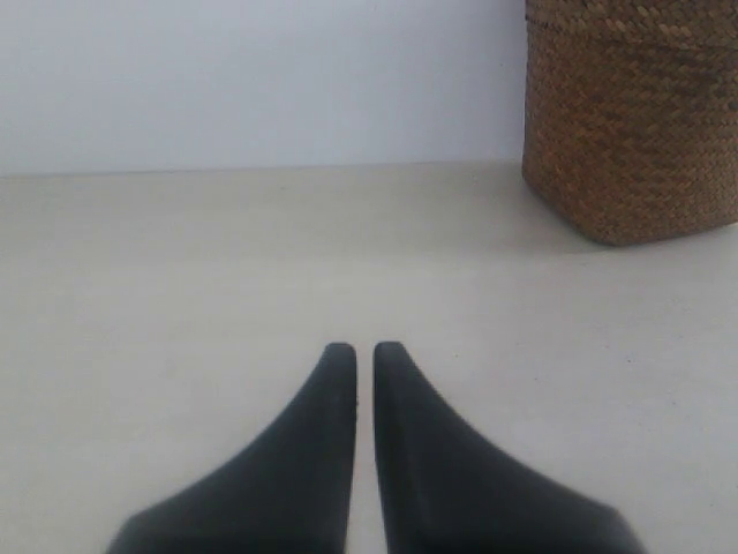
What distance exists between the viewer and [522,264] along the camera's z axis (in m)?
0.486

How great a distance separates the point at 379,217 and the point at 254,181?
0.172 m

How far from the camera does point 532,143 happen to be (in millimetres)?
548

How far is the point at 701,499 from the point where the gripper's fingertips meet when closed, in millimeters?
265

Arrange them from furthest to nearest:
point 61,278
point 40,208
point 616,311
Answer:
point 40,208
point 61,278
point 616,311

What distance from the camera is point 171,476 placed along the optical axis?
318 millimetres

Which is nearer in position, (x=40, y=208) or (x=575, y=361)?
(x=575, y=361)

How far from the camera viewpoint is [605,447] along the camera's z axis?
0.326 metres

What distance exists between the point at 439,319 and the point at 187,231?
0.273 meters

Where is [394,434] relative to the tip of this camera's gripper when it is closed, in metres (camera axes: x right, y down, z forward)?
(0.002, -0.008, -0.045)

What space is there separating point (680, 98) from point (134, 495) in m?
0.442

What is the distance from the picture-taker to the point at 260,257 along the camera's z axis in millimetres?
508

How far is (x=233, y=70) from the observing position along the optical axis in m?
0.615

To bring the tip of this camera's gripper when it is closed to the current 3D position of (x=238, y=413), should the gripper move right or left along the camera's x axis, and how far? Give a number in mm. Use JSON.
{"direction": "left", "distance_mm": 82}

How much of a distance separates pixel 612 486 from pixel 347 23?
1.576 ft

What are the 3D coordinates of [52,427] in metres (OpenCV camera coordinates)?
(-0.191, 0.107, 0.350)

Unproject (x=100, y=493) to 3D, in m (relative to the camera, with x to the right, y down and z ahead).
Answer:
(-0.144, 0.131, 0.310)

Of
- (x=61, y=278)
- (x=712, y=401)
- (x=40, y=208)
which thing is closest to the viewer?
(x=712, y=401)

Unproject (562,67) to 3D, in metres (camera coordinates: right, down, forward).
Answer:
(0.157, -0.148, 0.460)

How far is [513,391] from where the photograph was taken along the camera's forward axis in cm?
36.4

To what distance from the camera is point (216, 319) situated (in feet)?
1.431

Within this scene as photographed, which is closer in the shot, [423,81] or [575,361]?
[575,361]

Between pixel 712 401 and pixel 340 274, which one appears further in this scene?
pixel 340 274

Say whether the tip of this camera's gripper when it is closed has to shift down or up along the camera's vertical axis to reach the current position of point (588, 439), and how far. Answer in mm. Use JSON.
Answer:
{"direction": "down", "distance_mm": 77}

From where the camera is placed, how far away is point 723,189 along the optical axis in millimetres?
473

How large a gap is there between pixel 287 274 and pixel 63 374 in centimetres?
18.0

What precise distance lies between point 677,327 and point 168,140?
0.547 metres
